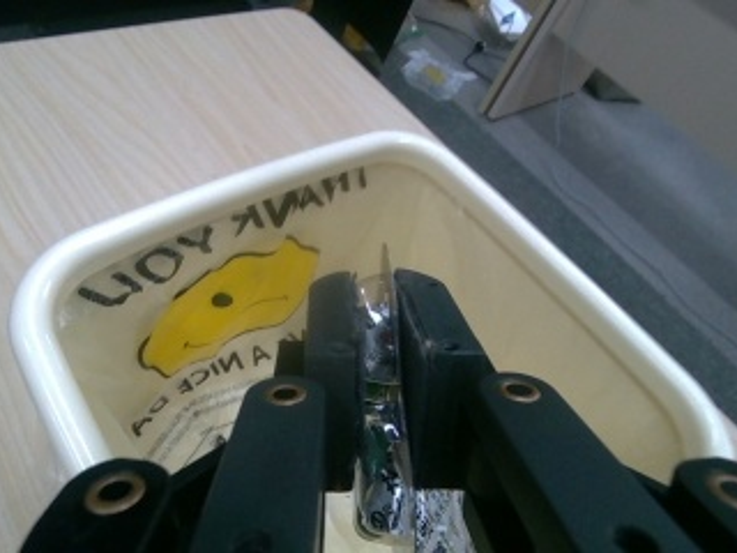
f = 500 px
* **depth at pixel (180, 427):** 0.228 m.
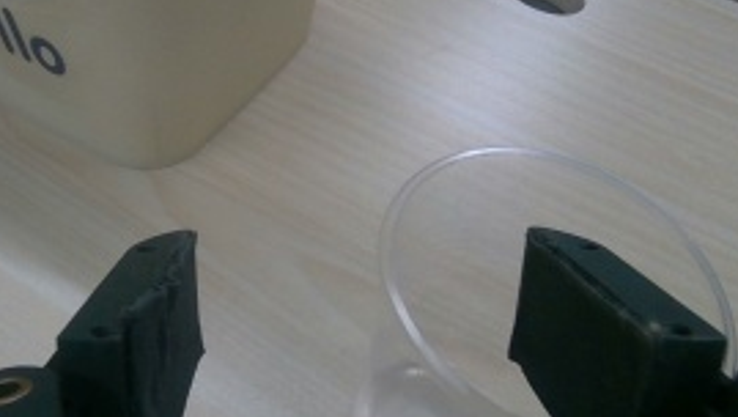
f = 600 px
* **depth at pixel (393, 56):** 0.314 m.
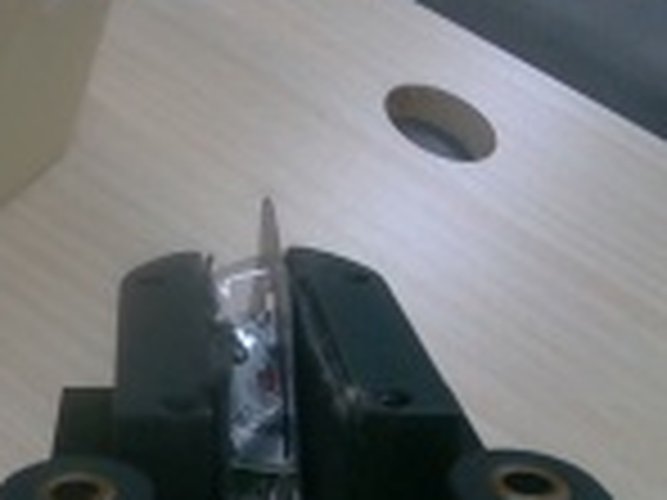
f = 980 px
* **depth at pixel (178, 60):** 0.389 m.
